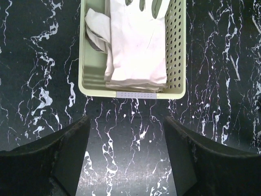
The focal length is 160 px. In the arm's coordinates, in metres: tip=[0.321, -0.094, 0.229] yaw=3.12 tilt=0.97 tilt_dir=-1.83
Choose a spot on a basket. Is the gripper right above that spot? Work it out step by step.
Basket: pixel (94, 90)
Where the gripper would land: (96, 113)
Offset right in the picture ≈ -0.015 m
Offset up in the picture ≈ 0.042 m
Picture right, in the arm's axes = (cos(yaw), sin(yaw)) = (cos(3.12), sin(3.12)) = (-1.000, 0.022)
Picture up, in the arm's axes = (-sin(yaw), cos(yaw)) = (-0.022, -1.000)
Move = offset right × picture right + offset up × picture up = -0.015 × (-1.000, 0.022) + 0.042 × (-0.022, -1.000) = (0.014, -0.042) m
Goal = tip + move = (0.321, -0.094) + (0.014, -0.042) = (0.335, -0.136) m
Distance to move = √(0.014² + (-0.042)²) = 0.044 m
Lined up (within 0.02 m)? 0.044 ≥ 0.02, so no
